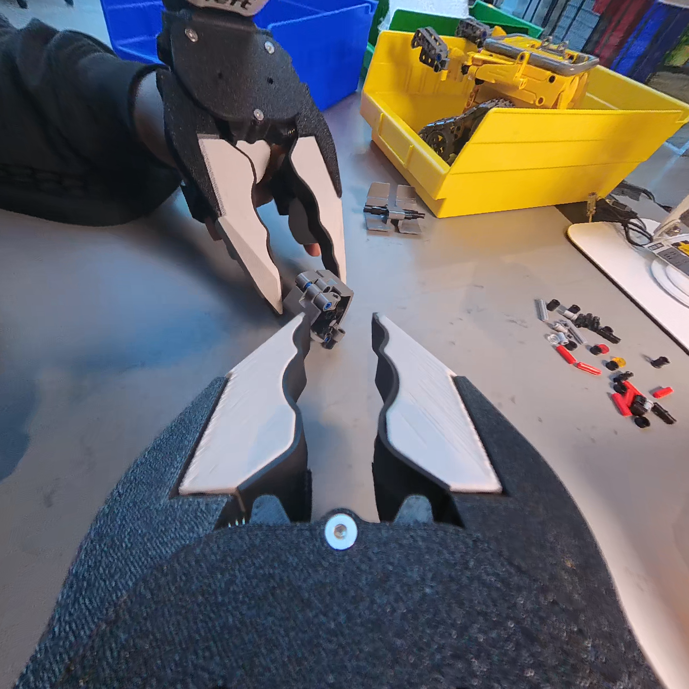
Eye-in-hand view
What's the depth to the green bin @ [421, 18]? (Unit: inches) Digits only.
17
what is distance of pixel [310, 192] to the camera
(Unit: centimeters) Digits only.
19
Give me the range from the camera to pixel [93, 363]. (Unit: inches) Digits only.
7
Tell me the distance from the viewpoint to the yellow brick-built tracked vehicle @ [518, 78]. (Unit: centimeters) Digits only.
27
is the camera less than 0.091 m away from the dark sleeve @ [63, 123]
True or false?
False.
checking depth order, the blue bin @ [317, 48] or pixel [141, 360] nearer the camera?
pixel [141, 360]
